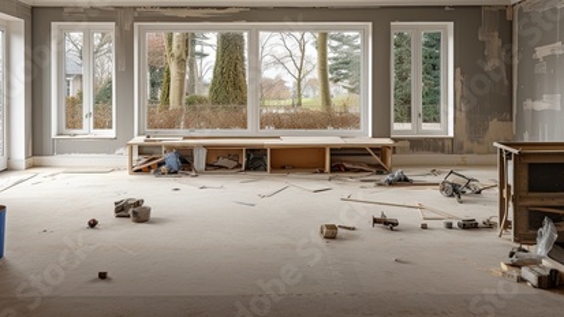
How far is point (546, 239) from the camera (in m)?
3.158
